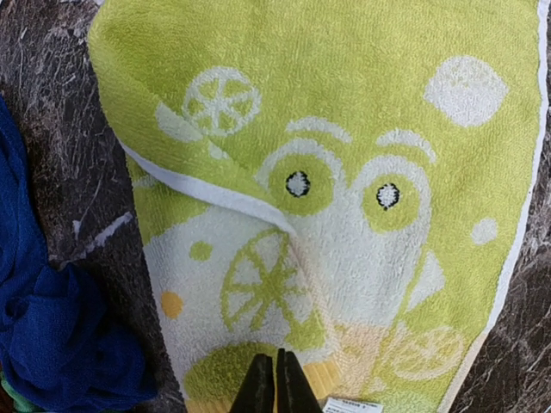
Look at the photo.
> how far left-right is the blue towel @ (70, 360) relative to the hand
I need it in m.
About 0.106 metres to the left.
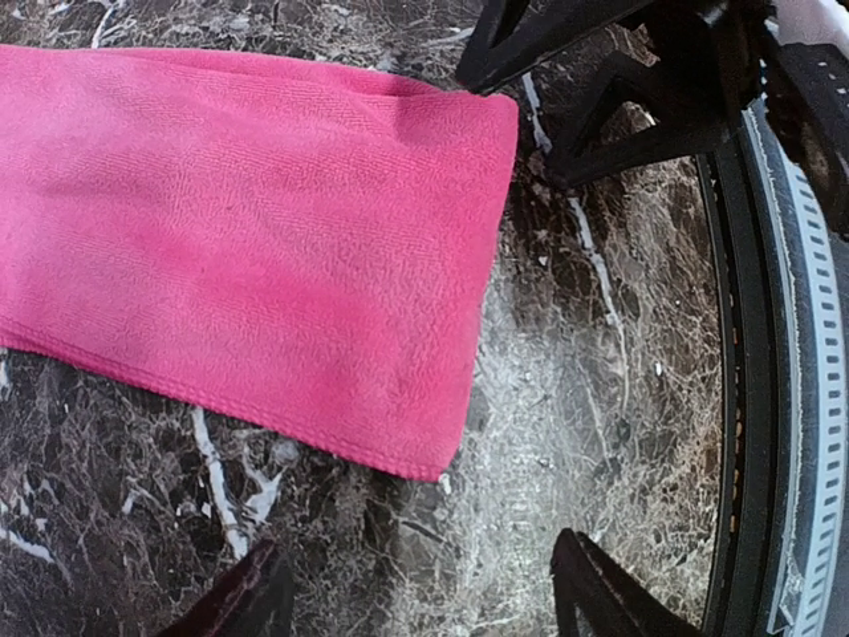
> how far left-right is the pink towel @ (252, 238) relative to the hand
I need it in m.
About 0.061 metres to the left.
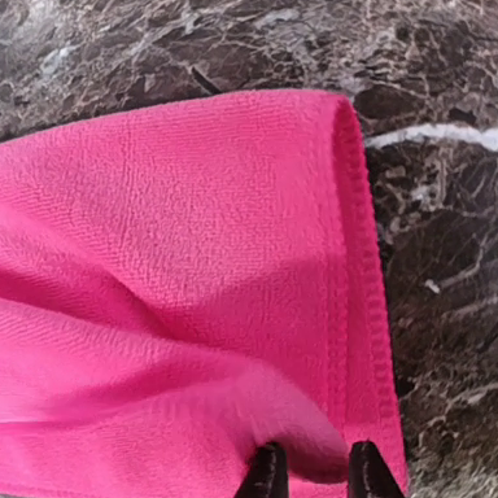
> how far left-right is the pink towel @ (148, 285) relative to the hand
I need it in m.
About 0.051 metres to the left.
